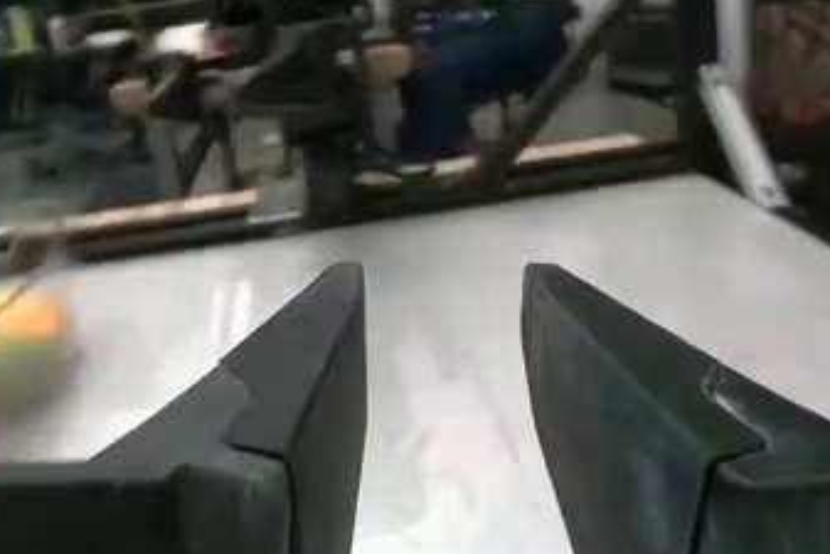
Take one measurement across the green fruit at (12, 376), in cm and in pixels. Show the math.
Real span ~ 4.6 cm
Endpoints: (12, 341), (12, 412)
Apparent span = 412 - 341 = 71 px
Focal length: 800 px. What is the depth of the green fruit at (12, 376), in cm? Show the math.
Depth = focal length * real span / apparent span = 800 * 4.6 / 71 = 51.8 cm
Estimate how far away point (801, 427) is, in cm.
6.2
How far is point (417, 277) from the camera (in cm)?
63.7
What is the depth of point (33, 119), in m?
4.689
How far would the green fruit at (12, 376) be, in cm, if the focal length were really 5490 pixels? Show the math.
Depth = focal length * real span / apparent span = 5490 * 4.6 / 71 = 355.7 cm
